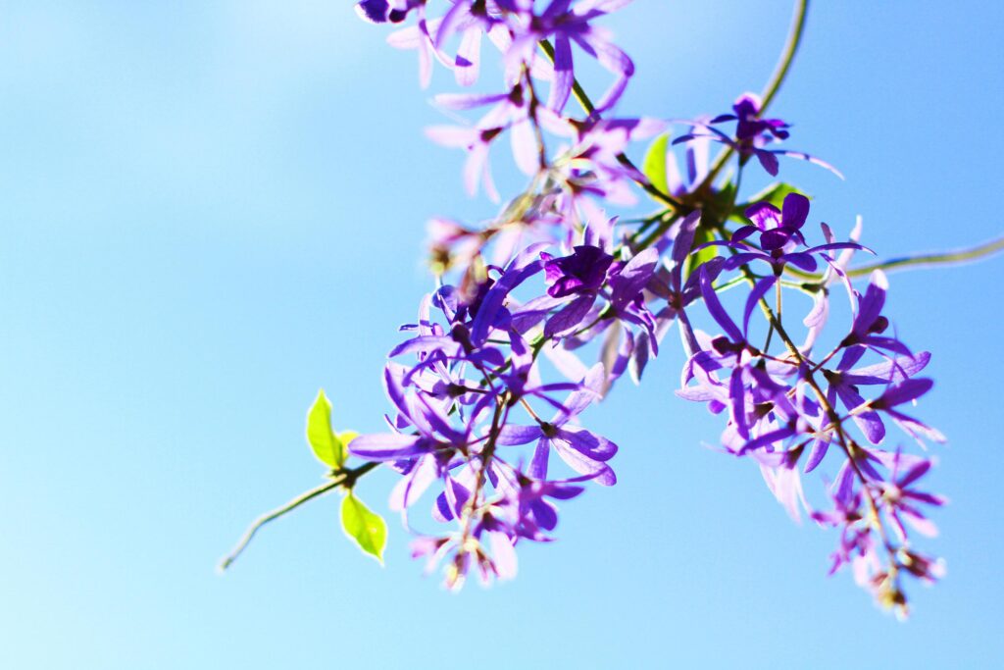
- the stem at (293,504) distance from lens (inches): 16.0
- the stem at (293,504) width, estimated (inches): 0.1
- the green leaf at (325,434) camera range (inches): 16.5
- the green leaf at (325,434) overall length (inches): 0.9
